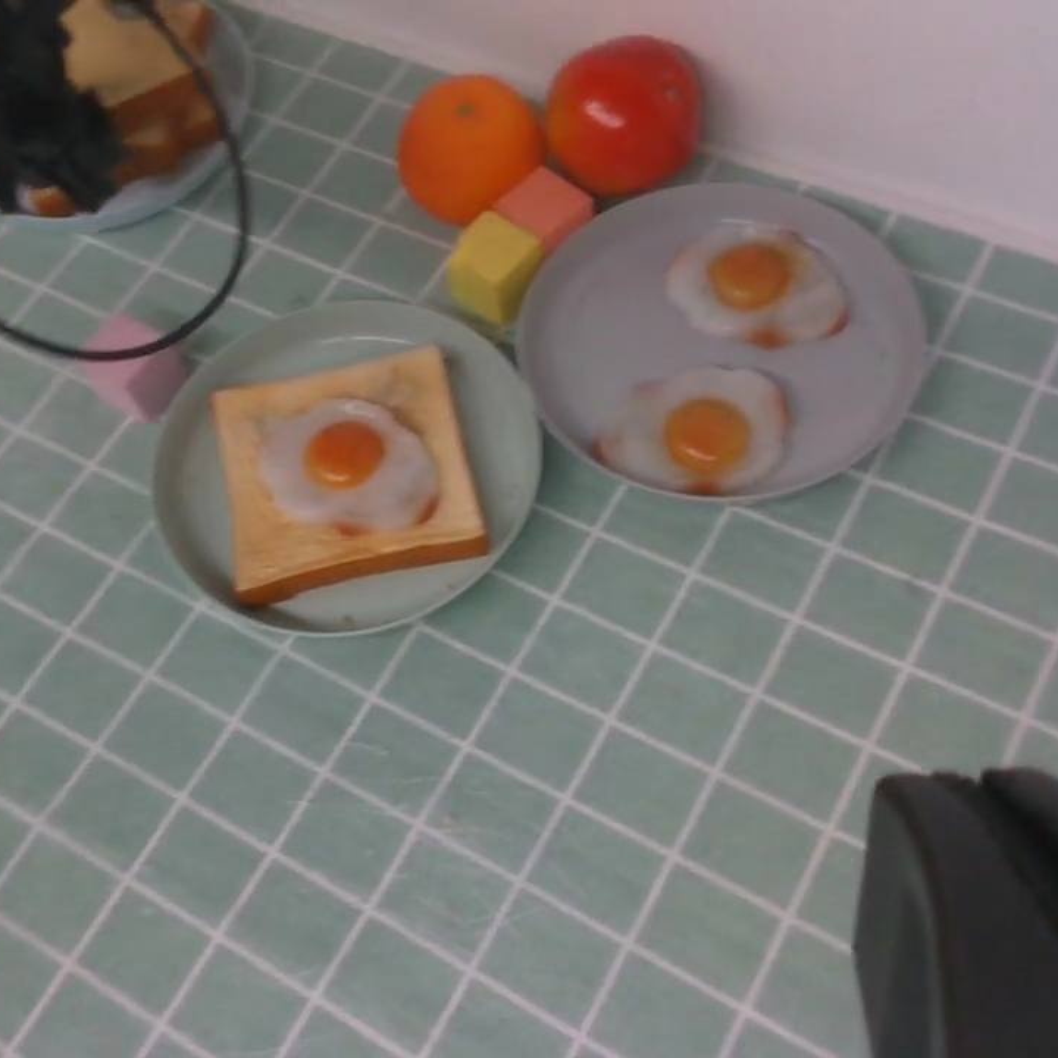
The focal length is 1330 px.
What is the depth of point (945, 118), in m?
0.630
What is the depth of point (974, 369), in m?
0.631
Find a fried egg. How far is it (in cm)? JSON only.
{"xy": [694, 435], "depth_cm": 62.2}
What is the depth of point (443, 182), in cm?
68.8
